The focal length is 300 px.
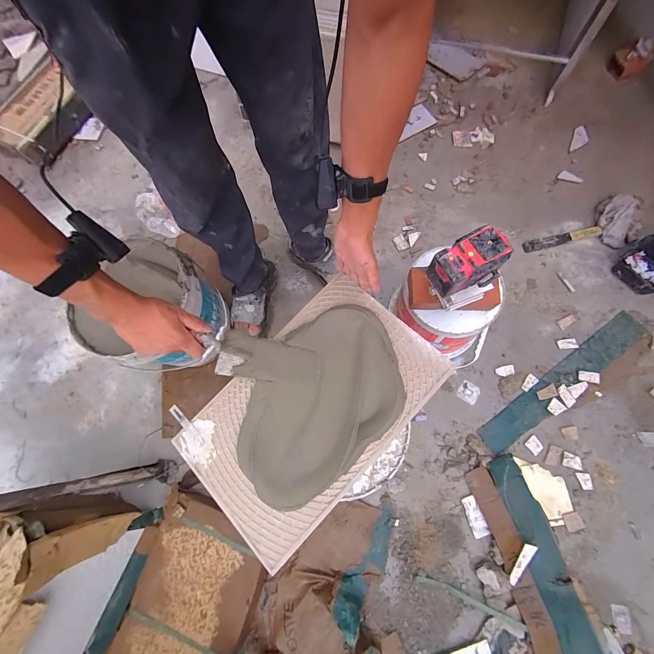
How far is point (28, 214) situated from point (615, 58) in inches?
80.60

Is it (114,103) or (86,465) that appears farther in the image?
(86,465)

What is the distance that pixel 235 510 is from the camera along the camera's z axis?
549mm

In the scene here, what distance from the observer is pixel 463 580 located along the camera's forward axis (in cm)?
80.3

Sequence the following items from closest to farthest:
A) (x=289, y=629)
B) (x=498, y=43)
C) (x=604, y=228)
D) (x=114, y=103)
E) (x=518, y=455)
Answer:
(x=114, y=103)
(x=289, y=629)
(x=518, y=455)
(x=604, y=228)
(x=498, y=43)

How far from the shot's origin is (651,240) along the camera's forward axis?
3.882 feet

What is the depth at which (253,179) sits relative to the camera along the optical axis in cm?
122.6

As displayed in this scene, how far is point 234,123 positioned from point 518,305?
1.36m

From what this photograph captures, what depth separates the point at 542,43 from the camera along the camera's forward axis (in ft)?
4.46

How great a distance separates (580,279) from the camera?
1125mm

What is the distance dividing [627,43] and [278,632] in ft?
7.84

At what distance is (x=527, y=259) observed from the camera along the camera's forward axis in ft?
3.67

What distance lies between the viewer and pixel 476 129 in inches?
48.80

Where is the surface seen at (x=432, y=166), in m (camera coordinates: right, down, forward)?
(0.416, -0.634, 1.200)

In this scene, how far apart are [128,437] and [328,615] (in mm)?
792

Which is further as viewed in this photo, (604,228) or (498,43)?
(498,43)

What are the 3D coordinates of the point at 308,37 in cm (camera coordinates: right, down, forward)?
(-3.0, -48.3, 50.8)

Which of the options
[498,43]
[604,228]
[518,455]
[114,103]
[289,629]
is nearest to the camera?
[114,103]

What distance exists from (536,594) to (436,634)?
10.95 inches

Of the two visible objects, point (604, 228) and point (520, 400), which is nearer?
point (520, 400)

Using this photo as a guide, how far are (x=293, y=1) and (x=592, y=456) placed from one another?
1282mm

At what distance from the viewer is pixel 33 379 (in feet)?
3.59

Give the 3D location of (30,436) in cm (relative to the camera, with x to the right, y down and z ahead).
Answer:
(-100.9, 37.1, 103.6)
